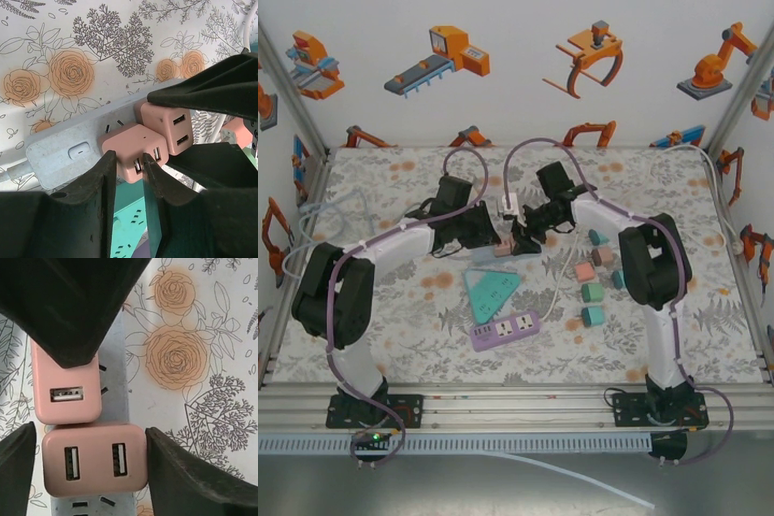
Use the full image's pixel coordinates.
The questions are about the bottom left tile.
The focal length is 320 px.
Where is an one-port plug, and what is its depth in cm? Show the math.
Pixel: (68, 393)
Edges: (33, 383), (99, 380)
Size in pixels = √((99 - 33)² + (383 - 380)²) = 66 px
Actual size ≈ 2.5 cm
Distance from the camera = focal length × actual size / size in pixels = 320 × 2.5 / 66 = 12.1 cm
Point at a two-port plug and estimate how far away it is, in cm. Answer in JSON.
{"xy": [94, 457], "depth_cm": 12.0}
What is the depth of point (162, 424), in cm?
19.6
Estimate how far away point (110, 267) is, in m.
0.078
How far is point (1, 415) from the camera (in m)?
0.192
